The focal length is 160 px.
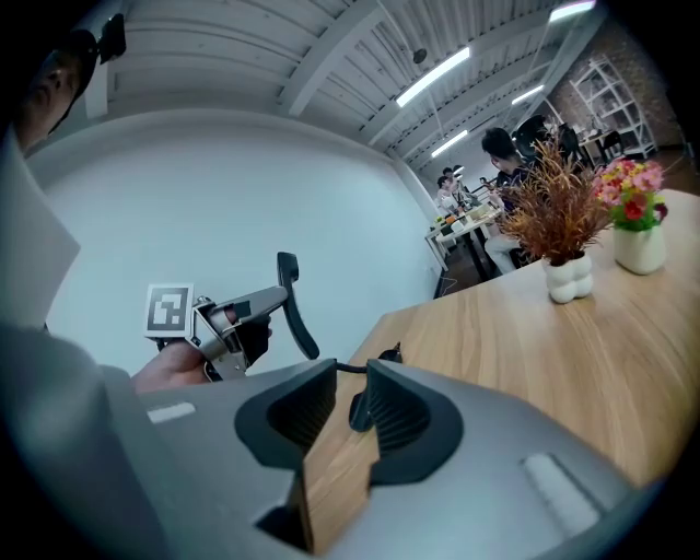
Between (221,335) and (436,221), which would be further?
(436,221)

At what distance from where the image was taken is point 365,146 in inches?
97.48

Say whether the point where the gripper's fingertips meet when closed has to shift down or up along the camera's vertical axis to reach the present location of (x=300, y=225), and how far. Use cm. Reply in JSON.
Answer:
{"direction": "up", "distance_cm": 39.6}

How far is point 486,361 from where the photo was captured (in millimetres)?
225

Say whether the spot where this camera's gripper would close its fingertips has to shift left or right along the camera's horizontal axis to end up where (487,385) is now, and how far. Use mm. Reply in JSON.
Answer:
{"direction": "right", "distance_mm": 219}

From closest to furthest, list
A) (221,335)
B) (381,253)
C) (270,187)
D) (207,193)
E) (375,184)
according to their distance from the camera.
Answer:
(221,335) → (207,193) → (270,187) → (381,253) → (375,184)

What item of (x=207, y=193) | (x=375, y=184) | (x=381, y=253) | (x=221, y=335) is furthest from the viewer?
(x=375, y=184)

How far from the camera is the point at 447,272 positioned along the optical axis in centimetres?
264.6

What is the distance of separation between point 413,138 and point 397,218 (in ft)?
9.21

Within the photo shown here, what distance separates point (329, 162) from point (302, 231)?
1.15 meters

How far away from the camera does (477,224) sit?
1226 millimetres

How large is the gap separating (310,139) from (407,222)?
178.3cm

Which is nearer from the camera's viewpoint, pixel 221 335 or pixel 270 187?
pixel 221 335

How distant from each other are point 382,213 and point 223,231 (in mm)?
1720

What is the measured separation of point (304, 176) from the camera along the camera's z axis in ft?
4.10

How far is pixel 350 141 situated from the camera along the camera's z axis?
2.12 meters

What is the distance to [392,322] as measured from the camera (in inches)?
24.33

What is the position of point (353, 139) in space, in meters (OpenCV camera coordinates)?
(0.047, -2.306, 2.284)

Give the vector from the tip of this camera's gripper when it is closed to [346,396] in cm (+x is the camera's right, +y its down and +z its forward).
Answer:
(-0.6, 26.8, 28.3)

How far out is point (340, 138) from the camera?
1935mm

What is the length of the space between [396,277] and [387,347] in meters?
1.20

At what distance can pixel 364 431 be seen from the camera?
0.24m

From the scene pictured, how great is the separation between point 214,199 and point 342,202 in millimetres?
1057

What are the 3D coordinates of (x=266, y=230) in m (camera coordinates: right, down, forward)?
(-0.480, -0.269, 0.859)

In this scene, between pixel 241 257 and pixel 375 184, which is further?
pixel 375 184

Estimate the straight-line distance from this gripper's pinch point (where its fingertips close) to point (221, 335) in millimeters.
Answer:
167

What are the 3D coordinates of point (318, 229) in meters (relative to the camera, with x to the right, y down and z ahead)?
(-0.230, -0.347, 1.142)
